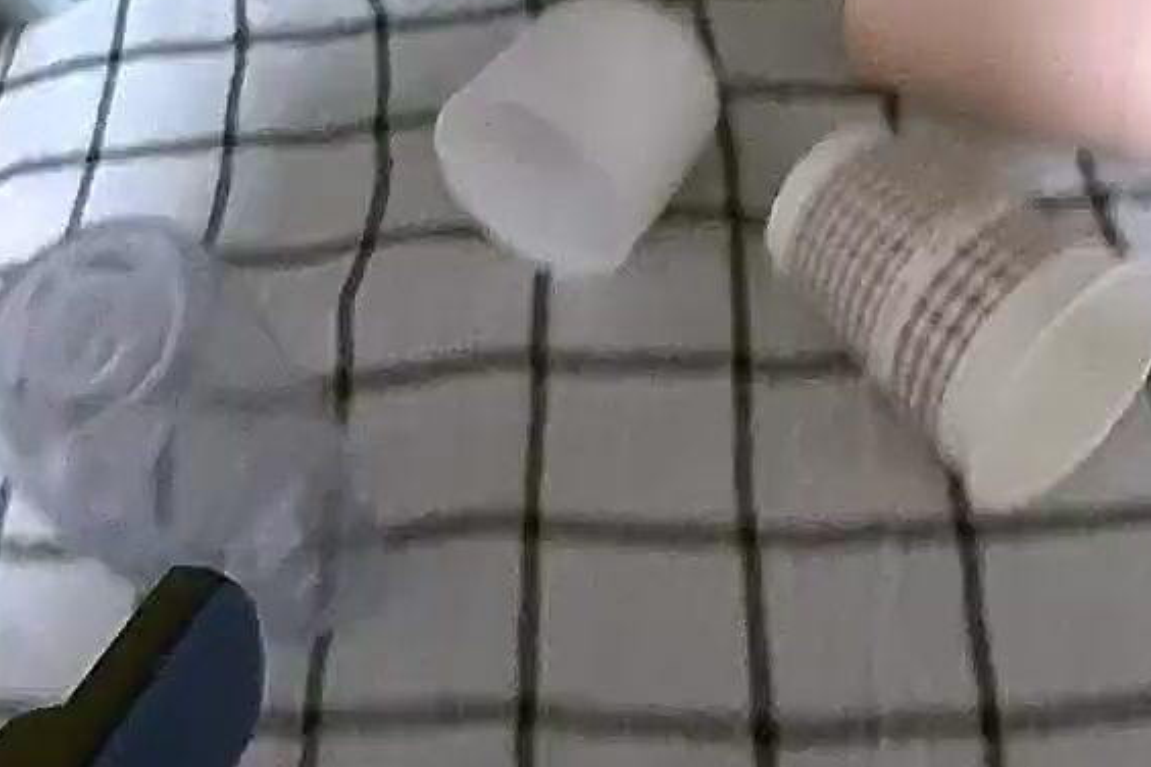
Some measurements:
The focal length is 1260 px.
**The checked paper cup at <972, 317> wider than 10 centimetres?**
no

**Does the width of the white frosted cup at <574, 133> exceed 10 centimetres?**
no

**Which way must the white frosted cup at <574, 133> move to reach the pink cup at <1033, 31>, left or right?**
right

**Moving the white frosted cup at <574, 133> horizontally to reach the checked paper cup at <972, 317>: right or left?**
right

